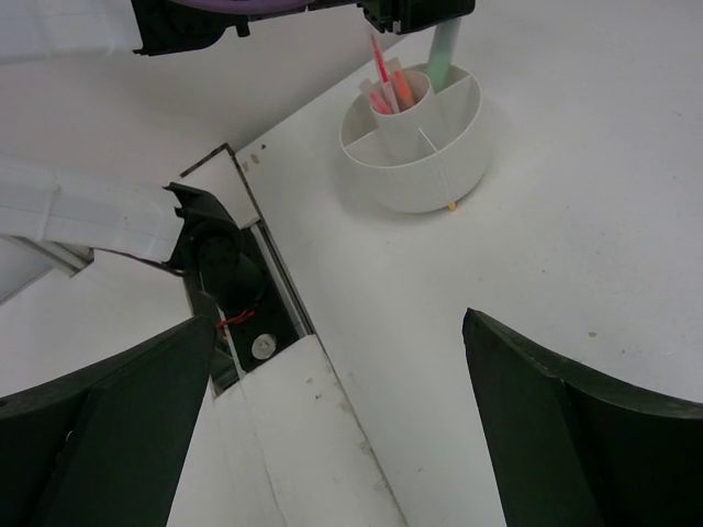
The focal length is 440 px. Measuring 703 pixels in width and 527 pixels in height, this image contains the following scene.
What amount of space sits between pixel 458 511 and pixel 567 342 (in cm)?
15.8

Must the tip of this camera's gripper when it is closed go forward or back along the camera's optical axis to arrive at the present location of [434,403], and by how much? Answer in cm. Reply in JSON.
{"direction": "forward", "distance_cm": 22.1}

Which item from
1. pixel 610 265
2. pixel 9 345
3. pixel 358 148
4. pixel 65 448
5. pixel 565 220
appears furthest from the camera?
pixel 9 345

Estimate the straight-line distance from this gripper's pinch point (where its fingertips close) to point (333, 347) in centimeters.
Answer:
29.4

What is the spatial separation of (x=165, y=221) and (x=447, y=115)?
29.0cm

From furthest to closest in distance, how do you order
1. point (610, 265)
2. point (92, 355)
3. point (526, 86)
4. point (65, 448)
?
point (92, 355) → point (526, 86) → point (610, 265) → point (65, 448)

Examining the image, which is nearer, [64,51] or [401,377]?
[64,51]

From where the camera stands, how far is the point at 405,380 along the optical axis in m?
0.390

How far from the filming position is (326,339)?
44.4 cm

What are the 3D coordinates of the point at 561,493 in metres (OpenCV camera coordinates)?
(0.039, 0.042, 0.080)

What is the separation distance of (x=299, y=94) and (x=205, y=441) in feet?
1.720

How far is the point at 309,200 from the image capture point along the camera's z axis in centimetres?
56.3

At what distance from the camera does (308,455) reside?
38.8cm

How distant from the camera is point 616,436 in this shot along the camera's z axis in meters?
0.063

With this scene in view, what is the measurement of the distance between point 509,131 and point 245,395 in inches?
16.15

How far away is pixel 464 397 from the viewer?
1.190ft

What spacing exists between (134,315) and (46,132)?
0.902ft

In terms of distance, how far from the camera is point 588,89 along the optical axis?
1.574 feet

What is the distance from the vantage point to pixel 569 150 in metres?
0.448

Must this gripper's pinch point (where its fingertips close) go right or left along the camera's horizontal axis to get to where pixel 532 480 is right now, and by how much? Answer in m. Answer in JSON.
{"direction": "right", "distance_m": 0.044}

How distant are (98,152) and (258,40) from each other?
0.283 metres

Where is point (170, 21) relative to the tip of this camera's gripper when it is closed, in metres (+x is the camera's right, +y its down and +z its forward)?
(-0.118, -0.185, 0.141)

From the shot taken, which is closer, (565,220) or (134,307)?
(565,220)

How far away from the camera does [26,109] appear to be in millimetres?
552

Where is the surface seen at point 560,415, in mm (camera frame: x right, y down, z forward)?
(39, 28, 80)

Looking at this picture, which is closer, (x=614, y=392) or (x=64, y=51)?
(x=614, y=392)

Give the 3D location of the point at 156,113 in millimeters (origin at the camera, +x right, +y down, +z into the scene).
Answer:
(-285, -221, 623)
